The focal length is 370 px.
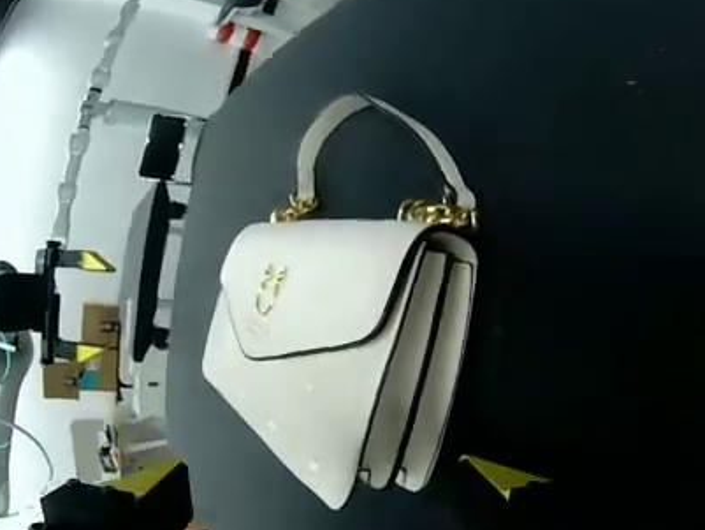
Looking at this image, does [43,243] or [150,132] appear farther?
[43,243]

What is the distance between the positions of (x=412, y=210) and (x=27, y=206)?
2975 millimetres

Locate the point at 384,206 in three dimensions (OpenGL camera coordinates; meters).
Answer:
(0.021, 0.038, -0.240)

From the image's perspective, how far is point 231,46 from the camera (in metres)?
3.000

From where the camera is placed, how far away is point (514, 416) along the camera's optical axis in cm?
14.6

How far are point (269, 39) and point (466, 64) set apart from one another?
10.976ft

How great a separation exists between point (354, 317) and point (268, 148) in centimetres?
32.1

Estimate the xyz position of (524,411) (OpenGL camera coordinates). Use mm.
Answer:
(78, -61, -143)

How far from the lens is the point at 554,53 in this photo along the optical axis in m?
0.153

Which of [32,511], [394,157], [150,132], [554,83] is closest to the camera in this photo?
[554,83]

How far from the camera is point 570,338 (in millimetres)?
135

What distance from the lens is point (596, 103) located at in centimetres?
13.5

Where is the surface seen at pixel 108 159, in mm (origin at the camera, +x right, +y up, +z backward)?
(-1840, 901, -2353)

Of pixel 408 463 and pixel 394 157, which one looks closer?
pixel 408 463

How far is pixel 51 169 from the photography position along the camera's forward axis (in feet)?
6.668

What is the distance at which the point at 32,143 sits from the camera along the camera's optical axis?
1908 millimetres

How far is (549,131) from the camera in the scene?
0.510ft

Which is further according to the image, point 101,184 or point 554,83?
point 101,184

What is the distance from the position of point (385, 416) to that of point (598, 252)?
0.391 feet

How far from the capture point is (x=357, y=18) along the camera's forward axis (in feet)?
1.009

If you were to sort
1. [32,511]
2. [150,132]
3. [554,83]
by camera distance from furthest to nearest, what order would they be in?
[32,511], [150,132], [554,83]

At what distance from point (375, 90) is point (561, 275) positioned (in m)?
0.200

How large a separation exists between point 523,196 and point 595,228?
4.0 centimetres
